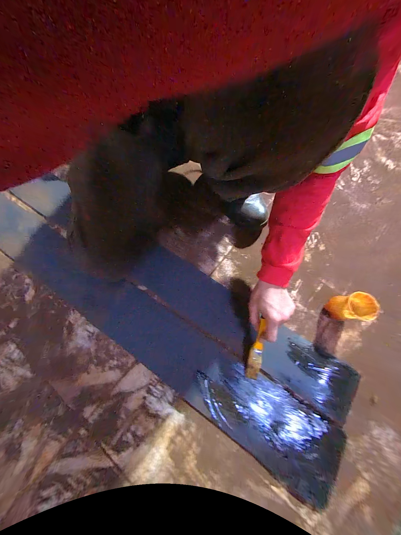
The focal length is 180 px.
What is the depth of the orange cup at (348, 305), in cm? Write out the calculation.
Endpoints: (323, 307), (380, 308)
Real span ≈ 12.9 cm
Span in the image = √((380 − 323)² + (308 − 307)²) = 57 px
Depth = focal length × real span / span in the image = 180 × 12.9 / 57 = 40.7 cm
